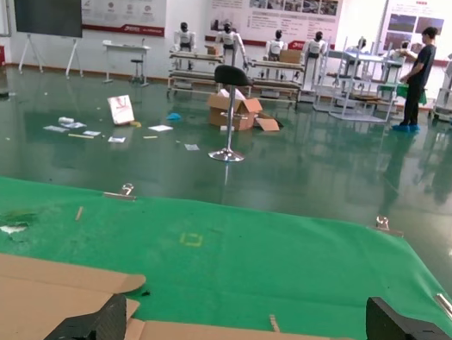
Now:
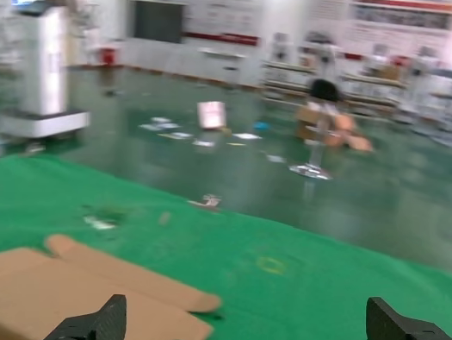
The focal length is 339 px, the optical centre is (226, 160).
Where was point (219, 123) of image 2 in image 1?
[131, 118]
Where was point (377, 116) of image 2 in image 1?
[283, 98]
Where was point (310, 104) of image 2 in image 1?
[220, 92]
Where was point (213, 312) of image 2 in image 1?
[140, 290]
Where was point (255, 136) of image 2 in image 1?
[169, 127]
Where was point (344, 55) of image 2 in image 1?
[248, 42]
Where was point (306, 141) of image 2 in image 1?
[221, 127]
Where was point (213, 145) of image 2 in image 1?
[127, 140]
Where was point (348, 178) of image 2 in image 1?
[262, 158]
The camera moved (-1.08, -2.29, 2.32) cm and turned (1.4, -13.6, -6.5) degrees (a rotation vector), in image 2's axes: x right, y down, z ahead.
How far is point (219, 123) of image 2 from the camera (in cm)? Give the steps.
In image 1: (131, 118)
Lens distortion: small
Without the rotation = (131, 118) rotated by (-1.4, 13.6, 6.5) degrees = (218, 122)
Disparity in x = 218 − 219 = -1 px, too small to triangulate
Depth ≈ 410.7 cm
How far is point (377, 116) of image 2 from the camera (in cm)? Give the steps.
In image 1: (283, 98)
Lens distortion: small
Without the rotation = (283, 98) rotated by (-1.4, 13.6, 6.5) degrees = (377, 114)
Disparity in y = 114 − 116 = -2 px, too small to triangulate
Depth ≈ 496.5 cm
